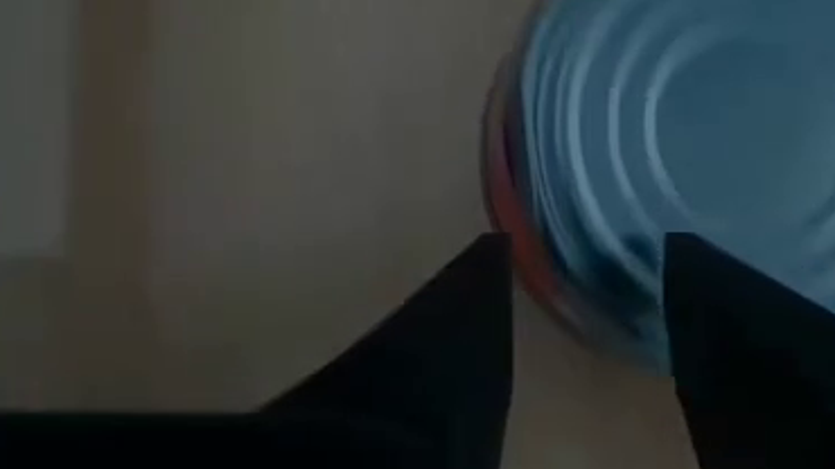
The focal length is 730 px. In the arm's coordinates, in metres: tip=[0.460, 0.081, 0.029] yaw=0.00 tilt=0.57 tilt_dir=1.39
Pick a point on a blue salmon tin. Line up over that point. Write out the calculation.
Blue salmon tin: pixel (741, 111)
Spot straight below the gripper: (588, 262)
Gap right in the picture ≈ 0.024 m
Gap up in the picture ≈ 0.024 m
Picture right, in the arm's axes = (cos(yaw), sin(yaw)) = (cos(0.00), sin(0.00)) = (1.000, 0.000)
Picture up, in the arm's axes = (-sin(yaw), cos(yaw)) = (0.000, 1.000)
Move = gap right × picture right + gap up × picture up = 0.024 × (1.000, 0.000) + 0.024 × (0.000, 1.000) = (0.024, 0.024) m
Goal = tip + move = (0.460, 0.081) + (0.024, 0.024) = (0.484, 0.105) m
Distance to move = √(0.024² + 0.024²) = 0.034 m
Lined up already (within 0.02 m)? 0.034 ≥ 0.02, so no
